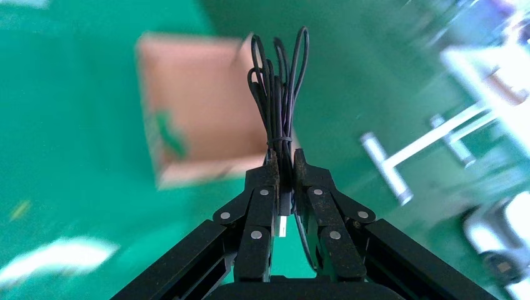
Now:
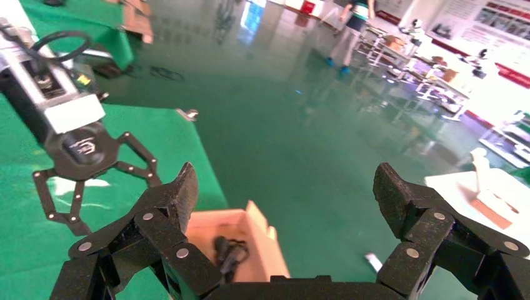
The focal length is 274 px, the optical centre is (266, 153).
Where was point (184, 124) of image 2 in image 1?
out of view
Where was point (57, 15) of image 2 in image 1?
out of view
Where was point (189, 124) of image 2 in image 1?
out of view
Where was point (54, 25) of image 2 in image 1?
out of view
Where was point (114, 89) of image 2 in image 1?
out of view
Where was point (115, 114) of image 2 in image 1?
out of view
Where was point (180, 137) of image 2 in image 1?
out of view
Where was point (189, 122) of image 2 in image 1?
out of view
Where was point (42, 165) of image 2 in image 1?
out of view
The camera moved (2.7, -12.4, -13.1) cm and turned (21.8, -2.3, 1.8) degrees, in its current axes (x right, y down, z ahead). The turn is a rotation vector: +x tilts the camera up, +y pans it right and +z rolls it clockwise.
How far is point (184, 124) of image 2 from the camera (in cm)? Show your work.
Same point in image 1: out of view, so can't triangulate
Depth ≈ 92.6 cm
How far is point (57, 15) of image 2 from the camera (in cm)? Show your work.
Same point in image 1: out of view, so can't triangulate
Depth ≈ 139.5 cm
